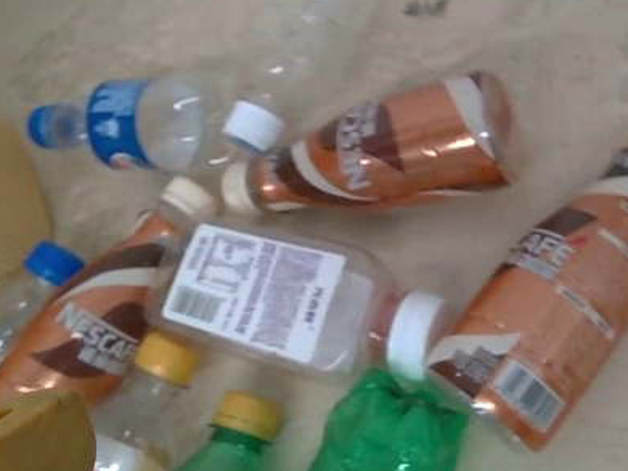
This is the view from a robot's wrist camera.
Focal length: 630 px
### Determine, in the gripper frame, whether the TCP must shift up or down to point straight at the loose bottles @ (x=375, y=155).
down

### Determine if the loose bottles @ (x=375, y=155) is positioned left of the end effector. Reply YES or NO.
YES

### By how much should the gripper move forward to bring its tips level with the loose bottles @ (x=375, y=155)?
approx. 20.6 centimetres

